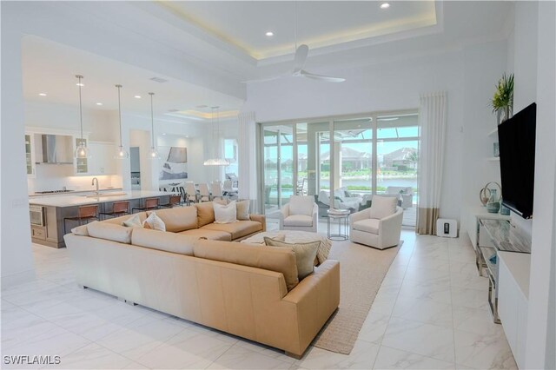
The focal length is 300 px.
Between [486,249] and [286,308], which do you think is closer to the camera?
[286,308]

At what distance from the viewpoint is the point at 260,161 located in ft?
28.2

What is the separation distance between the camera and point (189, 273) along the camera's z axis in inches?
108

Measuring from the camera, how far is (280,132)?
857cm

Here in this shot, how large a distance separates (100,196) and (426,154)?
7.42 metres

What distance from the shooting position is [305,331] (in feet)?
7.81

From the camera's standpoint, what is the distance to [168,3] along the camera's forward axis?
4.52 m

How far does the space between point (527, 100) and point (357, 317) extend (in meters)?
3.07

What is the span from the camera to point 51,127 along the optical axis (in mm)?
7895

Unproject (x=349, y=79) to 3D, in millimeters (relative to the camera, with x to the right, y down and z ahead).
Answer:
(1688, -2486, 7043)

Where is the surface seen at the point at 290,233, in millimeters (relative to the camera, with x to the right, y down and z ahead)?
(200, 765, 4742)

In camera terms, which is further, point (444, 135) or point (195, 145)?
point (195, 145)

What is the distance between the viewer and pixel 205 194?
32.6 ft

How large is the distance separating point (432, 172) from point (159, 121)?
346 inches

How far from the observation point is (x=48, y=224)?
19.2ft

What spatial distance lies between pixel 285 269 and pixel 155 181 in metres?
9.05

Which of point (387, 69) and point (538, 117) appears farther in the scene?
point (387, 69)

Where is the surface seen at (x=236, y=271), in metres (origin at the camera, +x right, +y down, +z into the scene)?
(-0.34, 0.72, 2.48)

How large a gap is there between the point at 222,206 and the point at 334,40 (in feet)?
13.2

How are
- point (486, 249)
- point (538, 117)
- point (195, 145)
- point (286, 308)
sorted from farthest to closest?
1. point (195, 145)
2. point (486, 249)
3. point (286, 308)
4. point (538, 117)

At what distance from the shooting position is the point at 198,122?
12.0m

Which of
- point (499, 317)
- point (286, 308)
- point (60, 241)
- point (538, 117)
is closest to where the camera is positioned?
point (538, 117)

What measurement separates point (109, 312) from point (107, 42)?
4.10 metres
